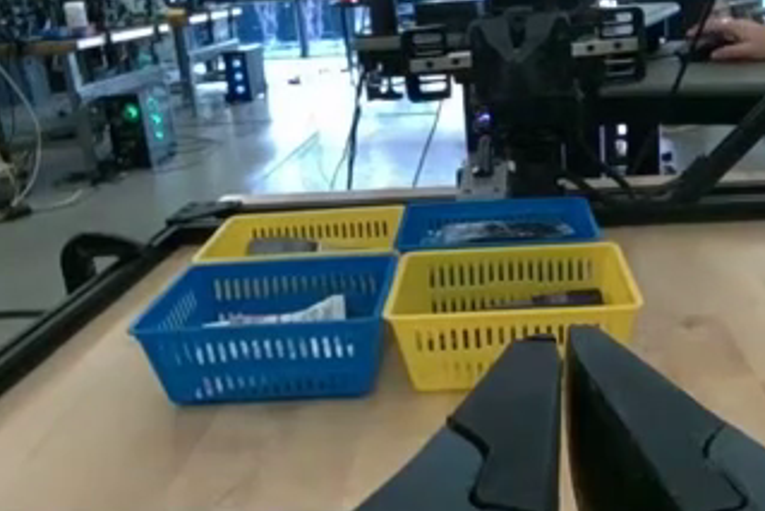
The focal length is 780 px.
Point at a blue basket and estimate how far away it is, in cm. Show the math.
Location: (300, 361)
Opposite edges: (135, 336), (379, 323)
Size in the image = √((379 − 135)² + (336 − 323)²) = 244 px
True size ≈ 14.7 cm
Distance from the camera = focal length × true size / size in the image = 780 × 14.7 / 244 = 47.0 cm
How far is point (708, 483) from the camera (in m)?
0.064
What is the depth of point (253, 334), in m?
0.460
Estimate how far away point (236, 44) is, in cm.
451.6
